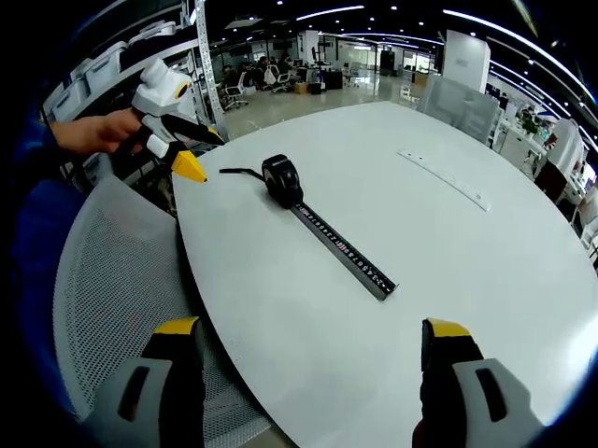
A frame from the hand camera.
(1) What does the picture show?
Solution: A fisheye view of a white table in an office, with a partly extended black tape measure and a white strip on it, and a hand holding a gripper at the left.
(2) Depth of the surface at (434,295) from the viewer?
Solution: 23.8 cm
(3) Need the closer of the point at (346,250) and the surface at (353,329) to the camera.
Solution: the surface at (353,329)
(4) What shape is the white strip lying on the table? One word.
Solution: Rectangular
(5) Identify whichever of the surface at (325,195) and the surface at (426,301) lies farther from the camera.
Solution: the surface at (325,195)
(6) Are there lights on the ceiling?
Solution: Yes, there are.
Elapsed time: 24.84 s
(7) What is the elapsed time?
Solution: 24.84 s
(8) I'm trying to tell which is farther from the camera, the surface at (322,399) or the surface at (308,325).
Solution: the surface at (308,325)
